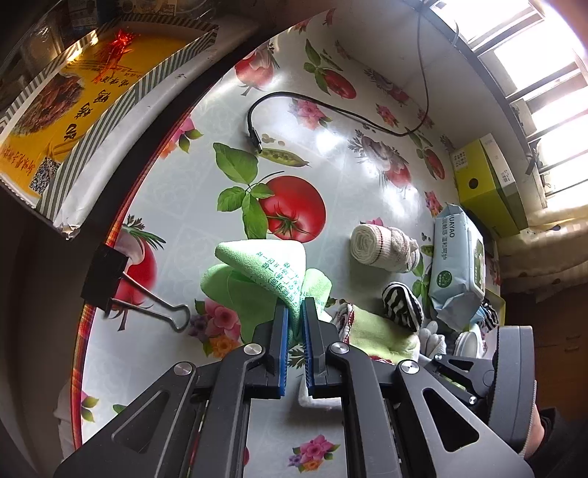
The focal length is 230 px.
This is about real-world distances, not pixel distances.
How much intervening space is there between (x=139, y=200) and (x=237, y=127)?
12.0cm

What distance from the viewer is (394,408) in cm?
5.9

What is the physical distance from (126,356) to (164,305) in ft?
0.189

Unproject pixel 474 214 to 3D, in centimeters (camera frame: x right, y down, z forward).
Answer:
(42.7, -7.6, 39.9)

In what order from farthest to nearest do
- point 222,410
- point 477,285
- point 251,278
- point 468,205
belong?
point 468,205 > point 477,285 > point 251,278 > point 222,410

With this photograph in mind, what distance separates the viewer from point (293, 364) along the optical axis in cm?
18.2

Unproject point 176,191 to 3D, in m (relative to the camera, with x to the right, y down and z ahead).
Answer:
(-0.098, -0.046, 0.169)

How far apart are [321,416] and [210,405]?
18.6 centimetres

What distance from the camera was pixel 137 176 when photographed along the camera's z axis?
16.7 cm

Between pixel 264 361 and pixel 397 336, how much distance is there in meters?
0.171

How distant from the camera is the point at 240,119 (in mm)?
204

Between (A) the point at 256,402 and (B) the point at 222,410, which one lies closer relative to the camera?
(B) the point at 222,410

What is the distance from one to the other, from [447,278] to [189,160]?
12.90 inches

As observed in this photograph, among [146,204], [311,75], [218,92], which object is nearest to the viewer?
[146,204]

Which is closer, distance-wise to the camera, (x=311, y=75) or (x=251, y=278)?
(x=251, y=278)

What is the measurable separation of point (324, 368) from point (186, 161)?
0.190 m

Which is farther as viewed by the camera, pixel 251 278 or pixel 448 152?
pixel 448 152

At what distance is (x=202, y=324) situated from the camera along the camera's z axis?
0.160 metres

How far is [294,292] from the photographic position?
11.8cm

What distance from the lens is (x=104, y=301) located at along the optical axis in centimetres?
12.9

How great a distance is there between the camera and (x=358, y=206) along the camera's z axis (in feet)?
0.808

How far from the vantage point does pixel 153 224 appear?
157mm

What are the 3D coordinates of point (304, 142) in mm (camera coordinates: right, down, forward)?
(13, -116, 234)
